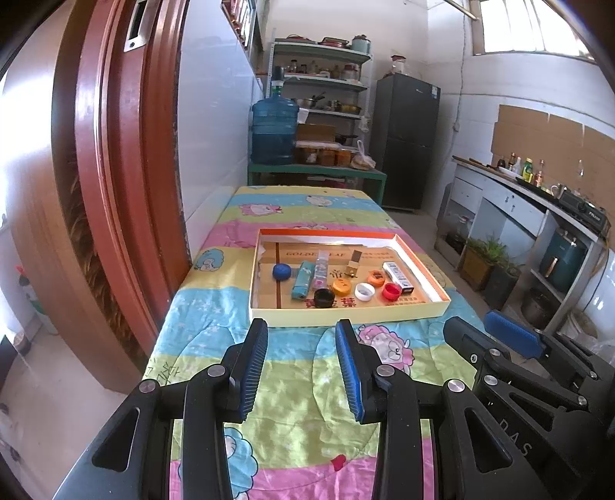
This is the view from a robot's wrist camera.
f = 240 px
1. Which of these is closer to the viewer: point (271, 210) or point (305, 97)?
(a) point (305, 97) (b) point (271, 210)
(b)
2. What distance separates point (349, 67) from the camera?
(a) 364.6 centimeters (b) 94.6 centimeters (c) 715.9 centimeters (d) 185.7 centimeters
(d)
3. Give the depth of point (370, 267) relative to the camera.
(a) 76.4 centimeters (b) 138.4 centimeters (c) 250.7 centimeters (d) 42.2 centimeters
(d)
4. depth from camera for point (212, 320)
(a) 100.7 centimeters (b) 44.2 centimeters (c) 29.3 centimeters (d) 66.7 centimeters
(c)
5. What's the depth of point (473, 126) in this frame?
(a) 87.9 centimeters (b) 153.0 centimeters (c) 266.5 centimeters
(b)
6. Now find how far point (370, 267) is from point (473, 126).
(a) 226.6 centimeters (b) 975.3 centimeters (c) 470.1 centimeters
(a)
7. How far off is point (433, 297) from whoever took this picture?
(a) 35.7 centimeters (b) 19.8 centimeters
(a)
8. If you measured straight from point (271, 210) to point (433, 297) with a ruler, what would you get?
(a) 92.9 centimeters (b) 23.2 centimeters (c) 185.9 centimeters (d) 46.4 centimeters
(d)
